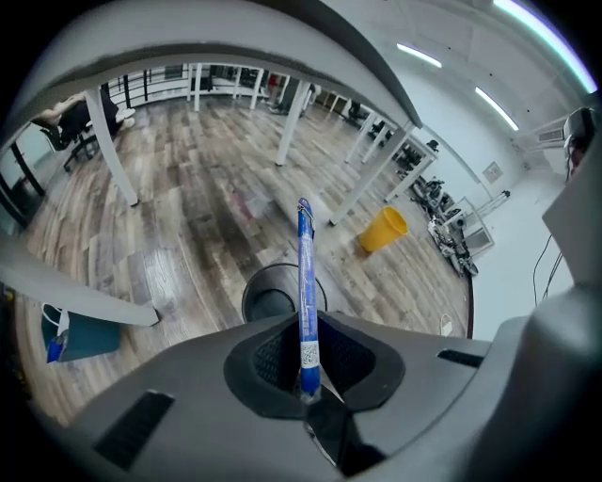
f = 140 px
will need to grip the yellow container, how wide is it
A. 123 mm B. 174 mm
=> B.
